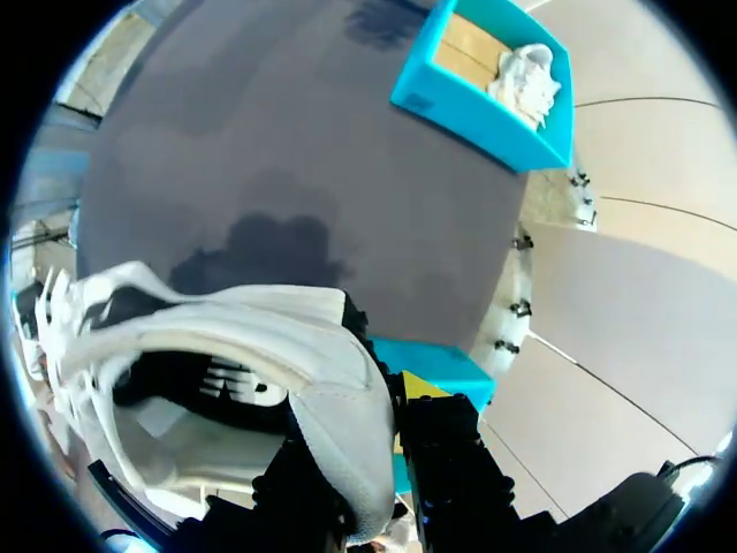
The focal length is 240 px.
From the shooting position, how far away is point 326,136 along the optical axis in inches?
12.38

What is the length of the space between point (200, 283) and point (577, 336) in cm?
168.4

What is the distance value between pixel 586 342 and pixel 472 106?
1423 millimetres

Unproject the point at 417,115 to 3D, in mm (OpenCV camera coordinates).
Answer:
(56, -286, 340)

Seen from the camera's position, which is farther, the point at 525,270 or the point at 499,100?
the point at 525,270

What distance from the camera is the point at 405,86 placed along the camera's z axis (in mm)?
266

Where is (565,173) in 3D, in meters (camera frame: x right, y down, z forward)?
(1.512, -0.917, 1.444)

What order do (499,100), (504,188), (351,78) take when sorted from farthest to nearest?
(504,188), (499,100), (351,78)

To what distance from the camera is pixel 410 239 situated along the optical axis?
400 millimetres

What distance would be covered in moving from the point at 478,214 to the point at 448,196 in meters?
0.075

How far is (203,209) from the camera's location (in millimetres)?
288

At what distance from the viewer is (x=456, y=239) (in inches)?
16.71

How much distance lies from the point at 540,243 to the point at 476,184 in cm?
124.2

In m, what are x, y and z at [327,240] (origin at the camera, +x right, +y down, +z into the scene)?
(-0.087, -0.067, 0.362)

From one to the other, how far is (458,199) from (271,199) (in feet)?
1.035

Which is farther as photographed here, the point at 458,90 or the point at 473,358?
the point at 473,358

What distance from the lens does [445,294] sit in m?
0.450

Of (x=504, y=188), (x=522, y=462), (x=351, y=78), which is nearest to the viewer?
(x=351, y=78)

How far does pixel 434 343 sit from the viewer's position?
477 millimetres

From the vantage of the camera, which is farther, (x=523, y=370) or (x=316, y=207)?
(x=523, y=370)

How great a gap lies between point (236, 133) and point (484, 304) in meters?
0.566

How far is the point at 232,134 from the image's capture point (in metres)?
0.268

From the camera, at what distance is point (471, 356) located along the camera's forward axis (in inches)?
63.67
